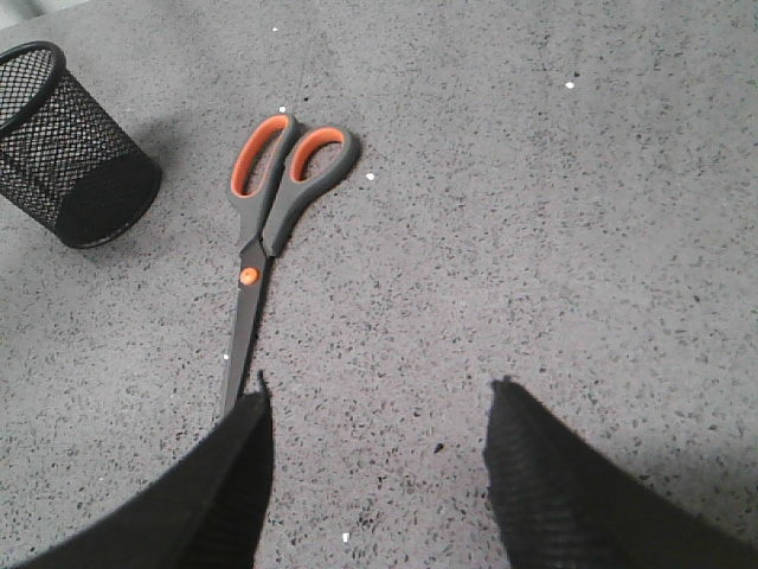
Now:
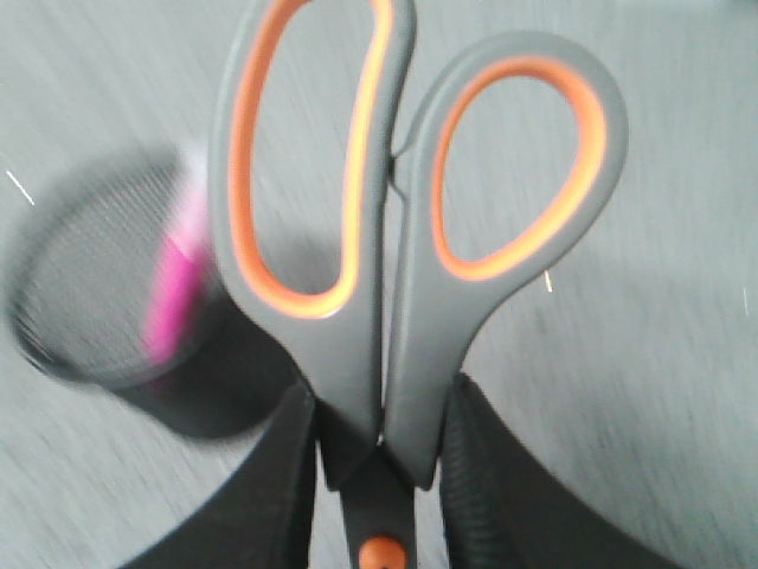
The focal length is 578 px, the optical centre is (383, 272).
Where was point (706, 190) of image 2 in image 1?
out of view
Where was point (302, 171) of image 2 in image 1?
[145, 80]
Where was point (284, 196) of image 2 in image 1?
[135, 98]
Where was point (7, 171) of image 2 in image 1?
out of view
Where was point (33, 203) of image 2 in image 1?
out of view
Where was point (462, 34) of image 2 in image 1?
out of view
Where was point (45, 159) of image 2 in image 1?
out of view
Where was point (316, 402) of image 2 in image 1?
on the gripper
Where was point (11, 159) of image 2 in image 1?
out of view
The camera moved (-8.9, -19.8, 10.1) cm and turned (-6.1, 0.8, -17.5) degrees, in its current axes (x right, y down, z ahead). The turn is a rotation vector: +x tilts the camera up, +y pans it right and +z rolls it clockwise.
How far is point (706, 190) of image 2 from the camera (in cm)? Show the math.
Match in image 1: out of view, so can't triangulate
Estimated depth ≈ 30.7 cm
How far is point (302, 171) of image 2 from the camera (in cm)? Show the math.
Match in image 1: (145, 80)
Lens distortion: small
Corrected for the turn = (145, 80) rotated by (6.1, -0.8, 17.5) degrees = (206, -60)
Shift in y = -60 - 171 = -231 px
Pixels from centre = -60 - 272 = -332 px
Depth = (focal length × move down - pixels from centre × move ahead) / shift = (578 × (-19.8) - (-332) × 10.1) / (-231) = (-11444.4 - (-3353.2)) / (-231) = -8091.2 / (-231) = 35.0 cm
